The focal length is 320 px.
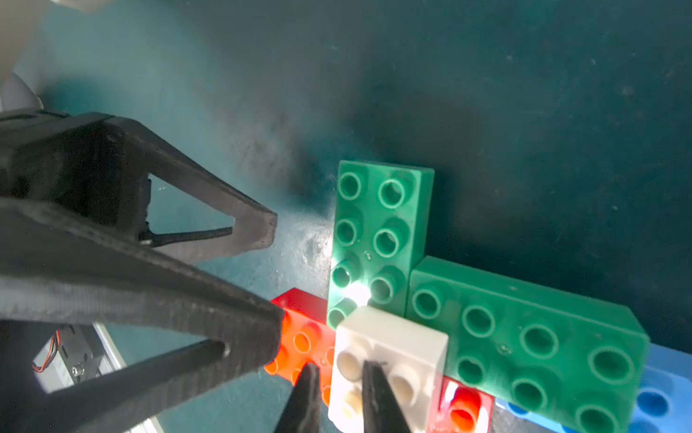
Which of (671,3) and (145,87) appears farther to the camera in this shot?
(145,87)

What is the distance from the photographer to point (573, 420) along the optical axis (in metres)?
0.095

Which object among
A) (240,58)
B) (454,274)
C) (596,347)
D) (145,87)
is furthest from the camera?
(145,87)

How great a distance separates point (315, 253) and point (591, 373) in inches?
4.78

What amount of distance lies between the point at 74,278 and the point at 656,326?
0.572 feet

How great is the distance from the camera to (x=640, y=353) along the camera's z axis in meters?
0.087

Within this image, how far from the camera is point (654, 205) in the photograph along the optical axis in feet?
0.375

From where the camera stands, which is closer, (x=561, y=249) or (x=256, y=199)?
(x=561, y=249)

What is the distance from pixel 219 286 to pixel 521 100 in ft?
0.415

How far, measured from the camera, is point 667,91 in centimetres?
10.9

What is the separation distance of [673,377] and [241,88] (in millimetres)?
215

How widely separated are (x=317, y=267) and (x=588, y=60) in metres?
0.143

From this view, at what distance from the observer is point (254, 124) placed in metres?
0.187

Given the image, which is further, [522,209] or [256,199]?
[256,199]

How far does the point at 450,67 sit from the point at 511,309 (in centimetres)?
9.4

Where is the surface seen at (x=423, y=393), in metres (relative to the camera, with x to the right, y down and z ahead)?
(0.022, 0.047, 0.094)

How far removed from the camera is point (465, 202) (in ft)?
0.459

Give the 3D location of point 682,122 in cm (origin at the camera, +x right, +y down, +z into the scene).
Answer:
(10.9, -2.9, 10.9)

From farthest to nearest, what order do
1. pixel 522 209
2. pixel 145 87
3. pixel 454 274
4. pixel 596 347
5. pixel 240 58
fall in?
pixel 145 87
pixel 240 58
pixel 522 209
pixel 454 274
pixel 596 347

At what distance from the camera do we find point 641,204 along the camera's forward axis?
11.6 centimetres

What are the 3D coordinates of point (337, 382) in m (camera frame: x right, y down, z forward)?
(-0.003, 0.050, 0.105)

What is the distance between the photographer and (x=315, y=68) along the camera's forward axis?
0.540 ft

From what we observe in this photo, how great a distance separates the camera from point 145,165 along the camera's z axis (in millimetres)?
126
